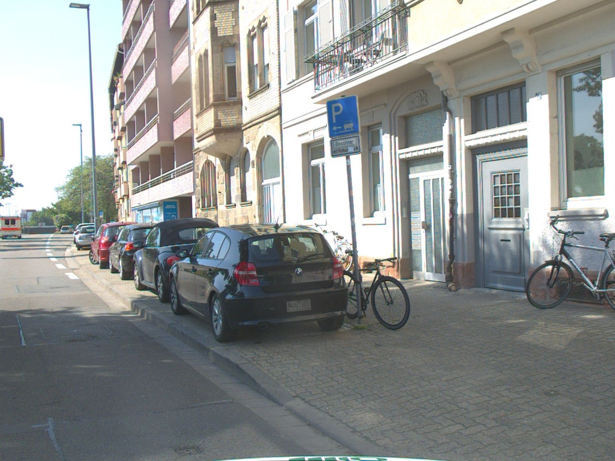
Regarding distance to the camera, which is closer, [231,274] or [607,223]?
[231,274]

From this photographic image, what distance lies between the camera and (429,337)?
24.8 ft

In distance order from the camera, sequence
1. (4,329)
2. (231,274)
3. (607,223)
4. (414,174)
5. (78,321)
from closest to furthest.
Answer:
(231,274)
(607,223)
(4,329)
(78,321)
(414,174)

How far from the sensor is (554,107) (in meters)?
9.49

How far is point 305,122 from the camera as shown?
17.1m

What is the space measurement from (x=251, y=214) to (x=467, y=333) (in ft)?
47.7

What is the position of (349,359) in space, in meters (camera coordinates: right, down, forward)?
(0.47, 1.35, 6.81)

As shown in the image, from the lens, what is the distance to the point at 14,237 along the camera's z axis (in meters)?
74.3

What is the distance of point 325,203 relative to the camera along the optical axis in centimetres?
1683

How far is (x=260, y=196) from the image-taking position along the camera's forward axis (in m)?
20.7

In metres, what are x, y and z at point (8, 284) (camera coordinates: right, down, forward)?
(-8.56, 1.48, 17.74)

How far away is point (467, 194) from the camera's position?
1133 centimetres

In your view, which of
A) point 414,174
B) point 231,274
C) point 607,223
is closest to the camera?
point 231,274

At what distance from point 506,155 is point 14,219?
7433 cm

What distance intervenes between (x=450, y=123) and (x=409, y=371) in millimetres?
6453

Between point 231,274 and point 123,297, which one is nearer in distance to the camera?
point 231,274

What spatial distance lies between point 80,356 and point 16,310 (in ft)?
17.5

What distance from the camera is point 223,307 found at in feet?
25.5

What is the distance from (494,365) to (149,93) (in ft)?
104

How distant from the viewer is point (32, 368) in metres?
7.00

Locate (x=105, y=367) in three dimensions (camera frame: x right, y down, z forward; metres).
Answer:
(-2.26, 1.46, 6.94)

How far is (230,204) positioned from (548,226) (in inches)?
621

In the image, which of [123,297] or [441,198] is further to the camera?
[123,297]
